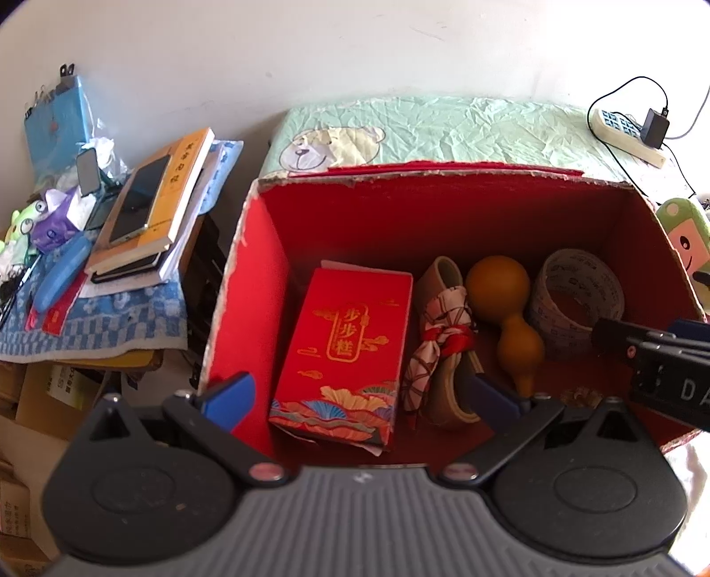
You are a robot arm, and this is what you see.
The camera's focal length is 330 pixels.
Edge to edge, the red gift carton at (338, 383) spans 8.0 centimeters.
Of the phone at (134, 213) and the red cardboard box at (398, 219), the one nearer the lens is the red cardboard box.
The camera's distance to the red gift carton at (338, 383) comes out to 21.1 centimeters.
